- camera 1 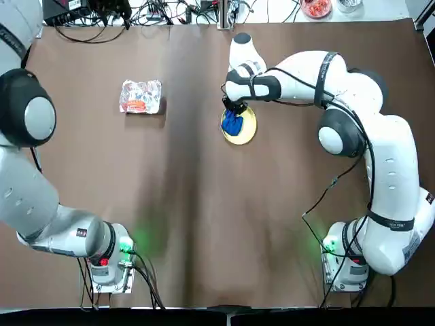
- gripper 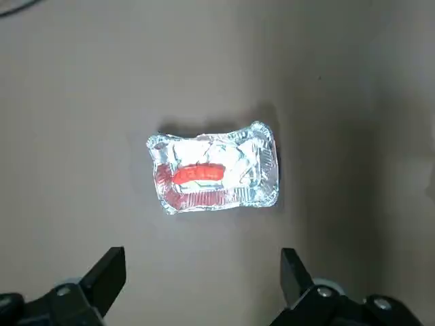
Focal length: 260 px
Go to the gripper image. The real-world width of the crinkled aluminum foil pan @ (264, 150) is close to 141 mm.
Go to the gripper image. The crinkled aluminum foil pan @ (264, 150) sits 484 mm from the camera.
